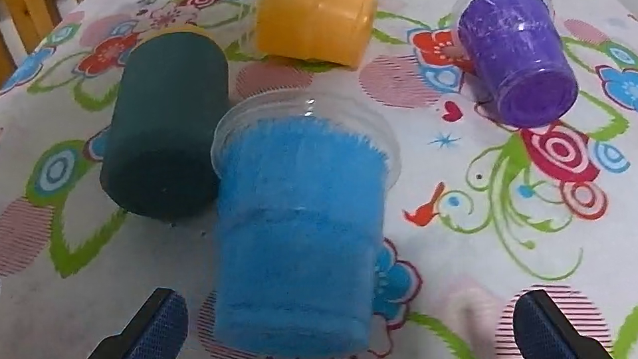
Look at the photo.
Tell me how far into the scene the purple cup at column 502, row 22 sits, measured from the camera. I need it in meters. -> That's 0.22 m.
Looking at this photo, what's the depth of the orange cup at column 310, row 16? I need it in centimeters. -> Its depth is about 25 cm.
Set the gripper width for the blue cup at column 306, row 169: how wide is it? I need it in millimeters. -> About 57 mm.
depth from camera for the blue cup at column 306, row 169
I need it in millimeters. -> Depth: 130 mm.
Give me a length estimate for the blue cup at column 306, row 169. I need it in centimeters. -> That's around 9 cm.
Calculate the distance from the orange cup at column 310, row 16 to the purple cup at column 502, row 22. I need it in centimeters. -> About 12 cm apart.
